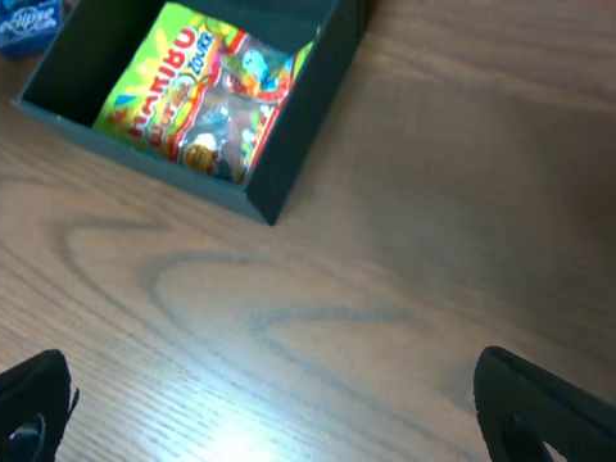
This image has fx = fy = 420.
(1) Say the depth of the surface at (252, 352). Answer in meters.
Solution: 0.302
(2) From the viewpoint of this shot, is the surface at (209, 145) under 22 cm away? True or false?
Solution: false
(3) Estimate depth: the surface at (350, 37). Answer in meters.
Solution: 0.323
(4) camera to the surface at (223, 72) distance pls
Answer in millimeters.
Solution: 338
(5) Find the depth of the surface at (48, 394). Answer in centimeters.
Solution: 8.3
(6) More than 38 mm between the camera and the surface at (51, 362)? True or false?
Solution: true
